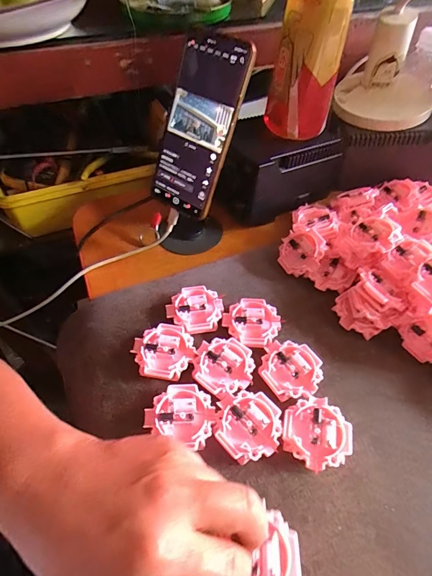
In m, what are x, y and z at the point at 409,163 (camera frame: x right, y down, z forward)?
(0.262, -0.168, 0.461)

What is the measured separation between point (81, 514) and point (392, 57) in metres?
0.577

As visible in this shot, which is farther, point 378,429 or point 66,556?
point 378,429

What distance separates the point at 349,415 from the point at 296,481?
73 millimetres

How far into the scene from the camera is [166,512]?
162mm

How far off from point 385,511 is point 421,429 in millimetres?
76

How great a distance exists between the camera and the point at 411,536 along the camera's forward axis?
0.773 feet

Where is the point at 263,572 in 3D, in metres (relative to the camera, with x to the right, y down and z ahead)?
(0.028, 0.167, 0.197)

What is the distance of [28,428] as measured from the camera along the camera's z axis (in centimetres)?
21.5

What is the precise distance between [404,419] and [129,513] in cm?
23.9

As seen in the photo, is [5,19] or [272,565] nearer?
[272,565]

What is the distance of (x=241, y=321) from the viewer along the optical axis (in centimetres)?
33.3

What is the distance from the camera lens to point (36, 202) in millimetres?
476

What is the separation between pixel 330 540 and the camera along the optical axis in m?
0.234

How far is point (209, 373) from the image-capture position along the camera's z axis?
0.303 metres

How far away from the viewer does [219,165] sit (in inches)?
13.68

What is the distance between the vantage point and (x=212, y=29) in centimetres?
41.2

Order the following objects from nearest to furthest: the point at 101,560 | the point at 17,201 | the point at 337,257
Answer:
the point at 101,560
the point at 337,257
the point at 17,201

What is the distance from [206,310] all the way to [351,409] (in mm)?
160

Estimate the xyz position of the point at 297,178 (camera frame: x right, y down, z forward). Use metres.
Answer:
(0.102, -0.136, 0.429)

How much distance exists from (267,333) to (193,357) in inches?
2.91

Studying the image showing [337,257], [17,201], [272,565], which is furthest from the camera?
[17,201]

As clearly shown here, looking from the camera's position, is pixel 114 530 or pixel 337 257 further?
pixel 337 257
